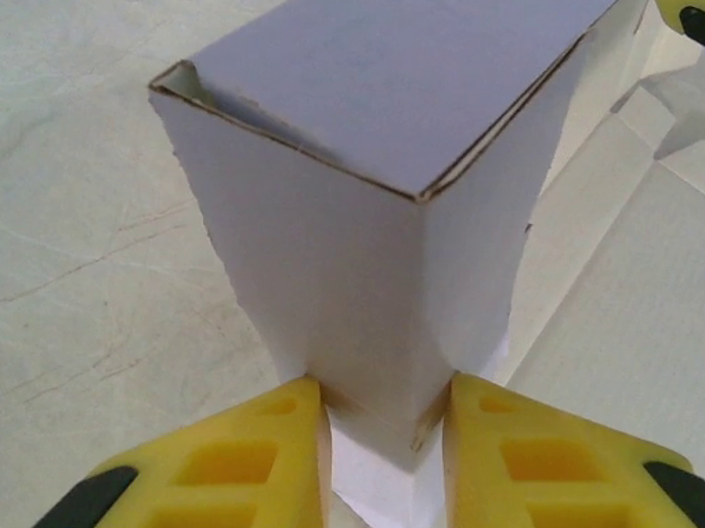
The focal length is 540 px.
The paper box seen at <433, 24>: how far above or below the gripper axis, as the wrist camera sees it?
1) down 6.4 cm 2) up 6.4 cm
2
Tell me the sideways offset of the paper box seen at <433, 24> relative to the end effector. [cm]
Right 0.5 cm.
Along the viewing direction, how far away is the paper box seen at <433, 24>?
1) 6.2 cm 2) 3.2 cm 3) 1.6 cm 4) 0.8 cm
1
